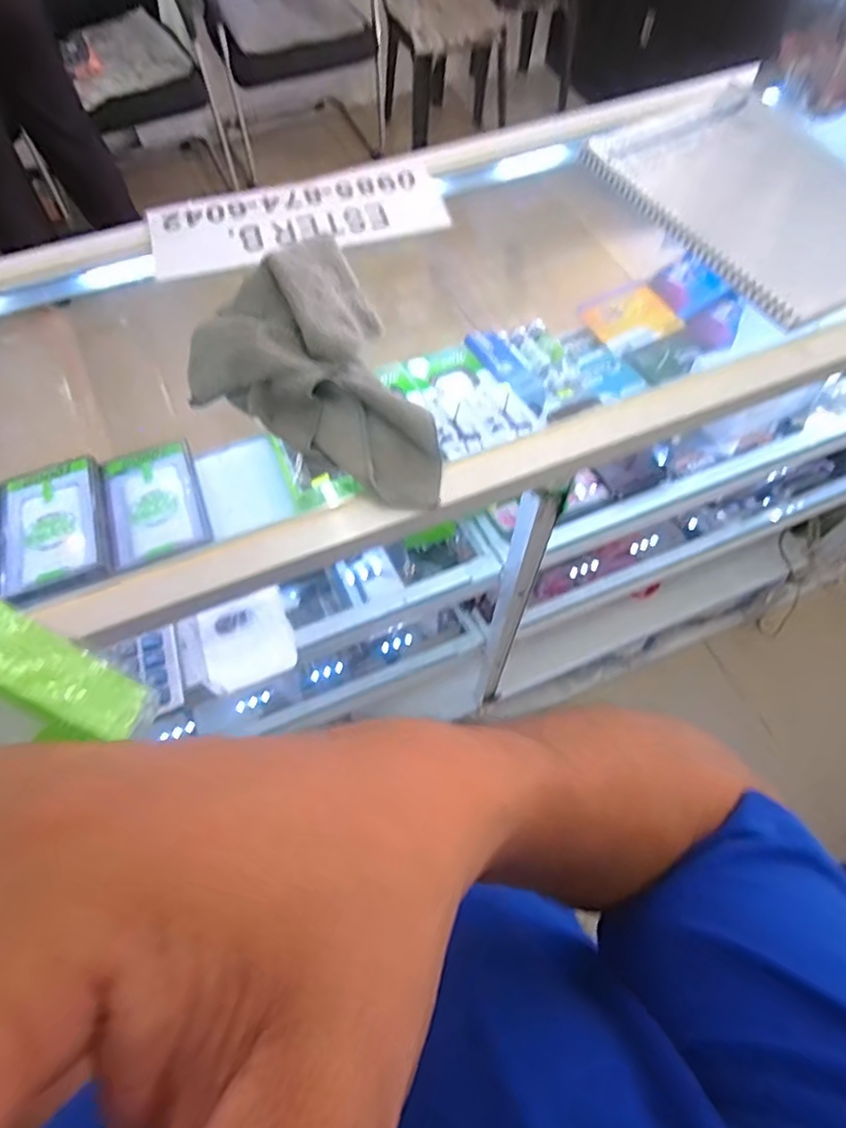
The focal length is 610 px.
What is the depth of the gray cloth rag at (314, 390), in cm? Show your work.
Opposite edges: (285, 246), (428, 510)
Physical span ≈ 22.0 cm
Span in the image = √((428 − 285)² + (510 − 246)²) = 300 px
Depth = focal length × physical span ÷ span in the image = 610 × 22.0 ÷ 300 = 44.7 cm
